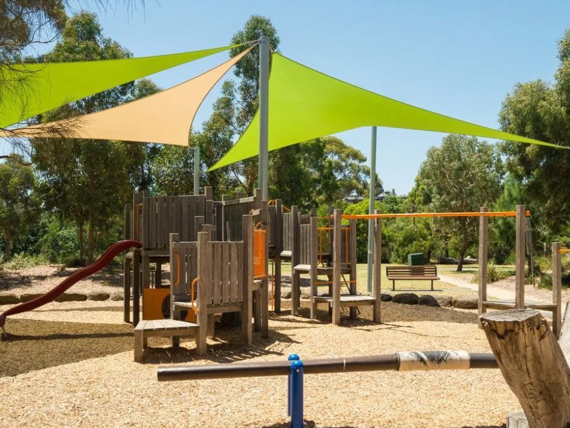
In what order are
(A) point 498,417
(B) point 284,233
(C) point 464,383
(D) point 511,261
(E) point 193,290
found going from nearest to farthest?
(A) point 498,417 < (C) point 464,383 < (E) point 193,290 < (B) point 284,233 < (D) point 511,261

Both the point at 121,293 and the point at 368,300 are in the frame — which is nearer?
the point at 368,300

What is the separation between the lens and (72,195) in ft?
56.2

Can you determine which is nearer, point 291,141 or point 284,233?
point 284,233

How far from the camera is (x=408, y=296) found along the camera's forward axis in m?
11.4

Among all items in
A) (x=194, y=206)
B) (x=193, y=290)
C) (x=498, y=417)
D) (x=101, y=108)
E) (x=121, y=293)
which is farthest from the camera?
(x=101, y=108)

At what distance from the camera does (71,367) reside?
5.73m

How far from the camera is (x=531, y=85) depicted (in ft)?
56.0

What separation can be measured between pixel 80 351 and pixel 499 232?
69.5 ft

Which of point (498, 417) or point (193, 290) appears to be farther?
point (193, 290)

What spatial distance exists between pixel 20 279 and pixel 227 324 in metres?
9.51

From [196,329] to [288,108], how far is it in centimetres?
608

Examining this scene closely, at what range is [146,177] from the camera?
24.7 m

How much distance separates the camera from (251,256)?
22.5ft

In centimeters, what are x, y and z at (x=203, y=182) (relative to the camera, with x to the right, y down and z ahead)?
(-328, -128, 2324)

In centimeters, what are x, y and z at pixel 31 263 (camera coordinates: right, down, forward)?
(-811, 159, 1860)

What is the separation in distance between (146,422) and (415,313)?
6.73 metres

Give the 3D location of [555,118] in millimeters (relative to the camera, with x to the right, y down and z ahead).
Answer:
(7377, -2599, 15726)

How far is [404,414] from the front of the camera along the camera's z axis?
403 cm

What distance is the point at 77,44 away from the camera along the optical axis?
67.4 feet

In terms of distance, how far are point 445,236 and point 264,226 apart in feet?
90.3

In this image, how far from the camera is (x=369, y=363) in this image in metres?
3.64

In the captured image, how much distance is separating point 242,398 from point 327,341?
2698 millimetres
